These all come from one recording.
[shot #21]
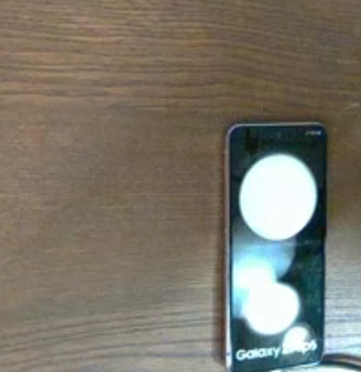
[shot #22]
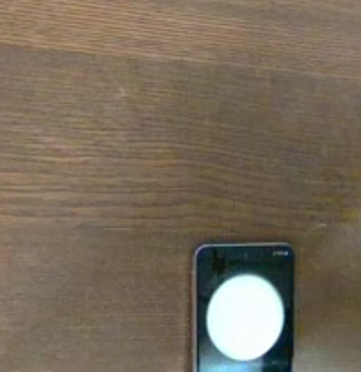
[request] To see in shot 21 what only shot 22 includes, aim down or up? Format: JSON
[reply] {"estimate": "up"}
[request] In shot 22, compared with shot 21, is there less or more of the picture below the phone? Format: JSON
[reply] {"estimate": "less"}
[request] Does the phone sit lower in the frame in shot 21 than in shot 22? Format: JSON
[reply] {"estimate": "no"}
